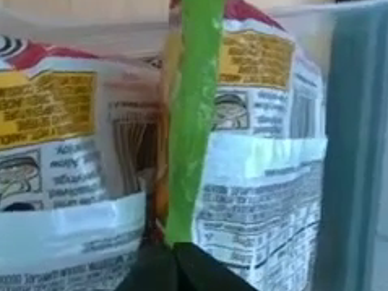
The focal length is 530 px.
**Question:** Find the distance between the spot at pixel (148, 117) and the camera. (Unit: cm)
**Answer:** I'd estimate 12.5 cm.

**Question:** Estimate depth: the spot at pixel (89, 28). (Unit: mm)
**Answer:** Estimated at 191 mm.

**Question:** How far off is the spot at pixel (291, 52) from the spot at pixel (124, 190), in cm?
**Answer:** About 6.4 cm, straight-line.

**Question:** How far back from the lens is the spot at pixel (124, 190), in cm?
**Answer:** Roughly 11.0 cm from the viewpoint.

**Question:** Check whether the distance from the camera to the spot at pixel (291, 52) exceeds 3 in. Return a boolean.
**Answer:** true

